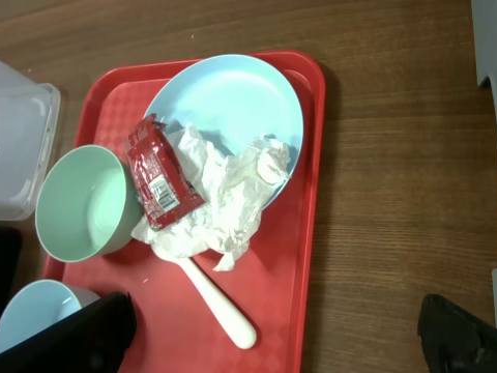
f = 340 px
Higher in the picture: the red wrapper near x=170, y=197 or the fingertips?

The red wrapper near x=170, y=197.

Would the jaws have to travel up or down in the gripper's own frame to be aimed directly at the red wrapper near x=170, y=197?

Down.

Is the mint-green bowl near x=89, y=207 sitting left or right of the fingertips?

left

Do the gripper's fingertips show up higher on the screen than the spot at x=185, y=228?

No.

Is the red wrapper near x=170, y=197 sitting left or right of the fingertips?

left

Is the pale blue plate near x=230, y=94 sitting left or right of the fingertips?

left

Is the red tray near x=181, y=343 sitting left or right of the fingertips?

left

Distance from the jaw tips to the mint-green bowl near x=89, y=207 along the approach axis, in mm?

266 mm.

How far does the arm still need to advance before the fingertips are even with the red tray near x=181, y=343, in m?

0.151 m.

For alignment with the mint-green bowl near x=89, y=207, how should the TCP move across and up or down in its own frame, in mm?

Left by 214 mm, down by 111 mm.

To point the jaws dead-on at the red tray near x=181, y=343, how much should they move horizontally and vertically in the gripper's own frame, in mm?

Left by 88 mm, down by 193 mm.

